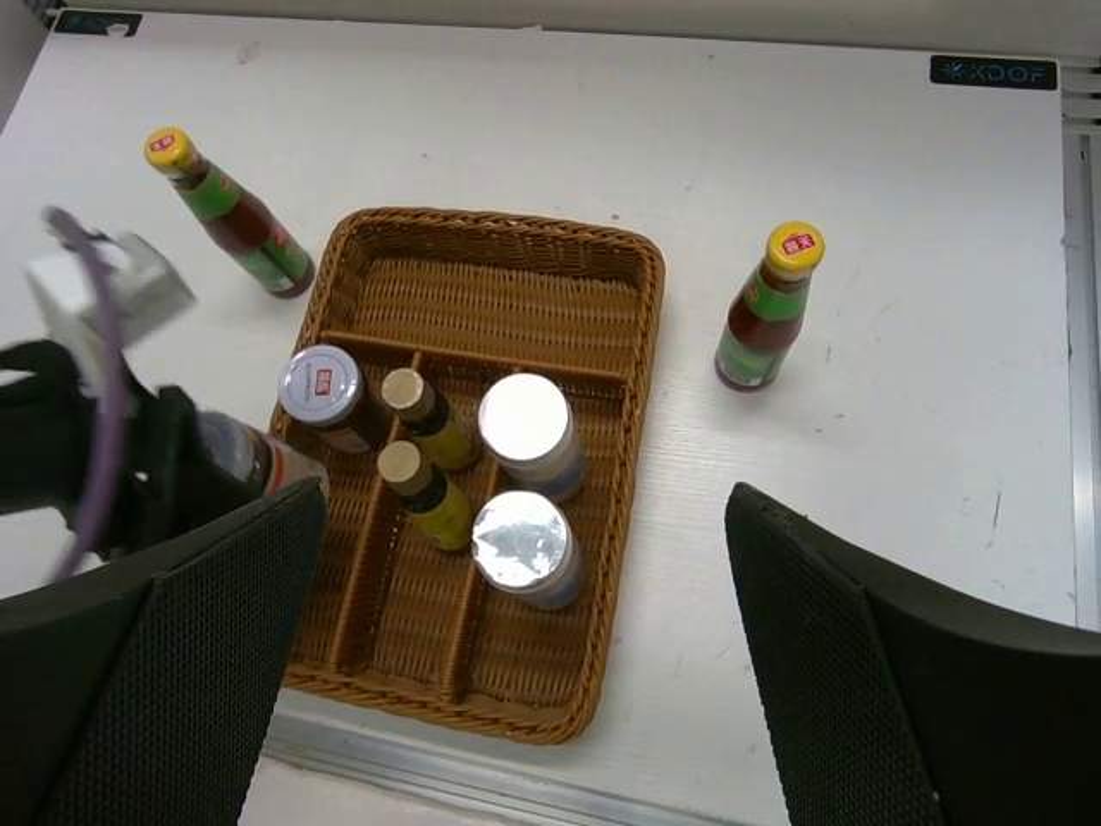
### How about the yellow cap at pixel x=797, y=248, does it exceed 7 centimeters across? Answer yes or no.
no

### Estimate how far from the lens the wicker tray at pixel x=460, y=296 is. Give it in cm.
about 61.8 centimeters

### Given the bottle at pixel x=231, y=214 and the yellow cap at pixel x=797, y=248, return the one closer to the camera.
the yellow cap

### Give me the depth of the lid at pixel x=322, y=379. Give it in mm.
about 501 millimeters

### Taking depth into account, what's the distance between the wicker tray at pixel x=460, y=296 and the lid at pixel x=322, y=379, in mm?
about 168 millimeters

